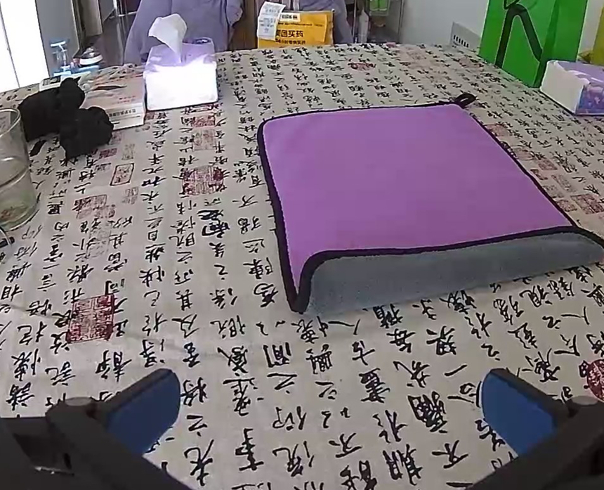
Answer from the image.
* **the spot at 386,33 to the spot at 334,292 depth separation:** 74.3 in
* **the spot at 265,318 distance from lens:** 13.6 in
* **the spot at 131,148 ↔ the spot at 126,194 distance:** 4.0 in
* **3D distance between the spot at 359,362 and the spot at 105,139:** 16.5 in
